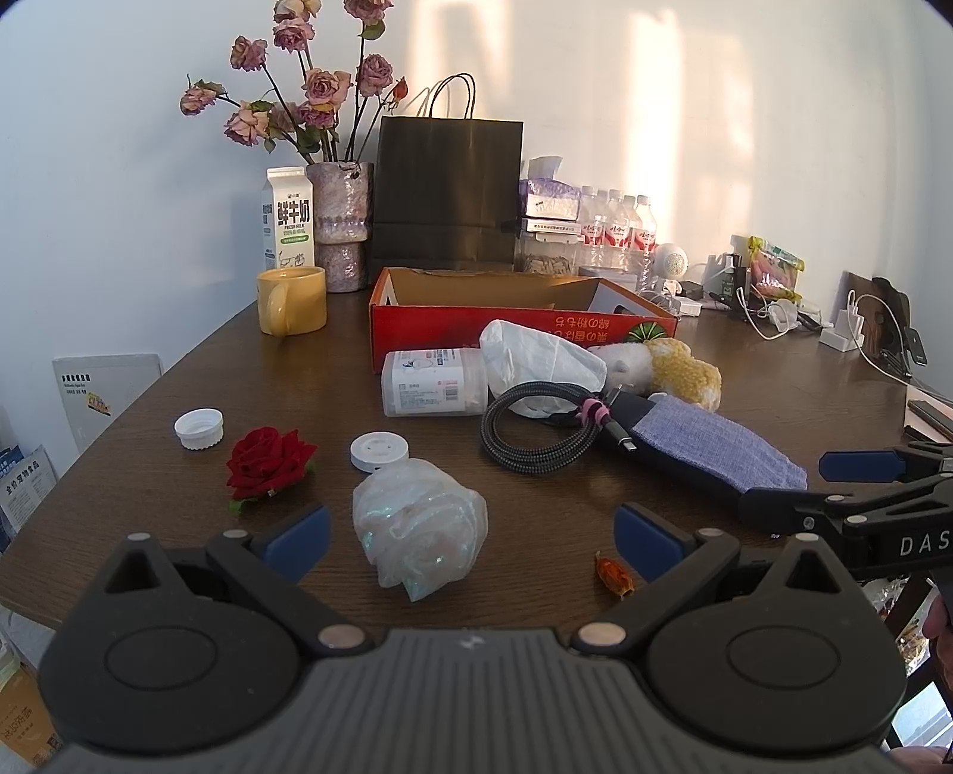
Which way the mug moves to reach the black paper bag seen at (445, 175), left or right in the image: right.
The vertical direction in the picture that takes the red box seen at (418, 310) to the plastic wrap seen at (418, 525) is down.
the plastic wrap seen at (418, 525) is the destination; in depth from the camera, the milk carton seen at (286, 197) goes closer
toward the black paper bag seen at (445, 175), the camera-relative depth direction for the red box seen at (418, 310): farther
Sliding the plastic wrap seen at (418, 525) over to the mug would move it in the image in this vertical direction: up.
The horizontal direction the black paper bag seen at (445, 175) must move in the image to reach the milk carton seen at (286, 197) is left.
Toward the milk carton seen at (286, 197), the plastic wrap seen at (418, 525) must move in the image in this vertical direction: up.
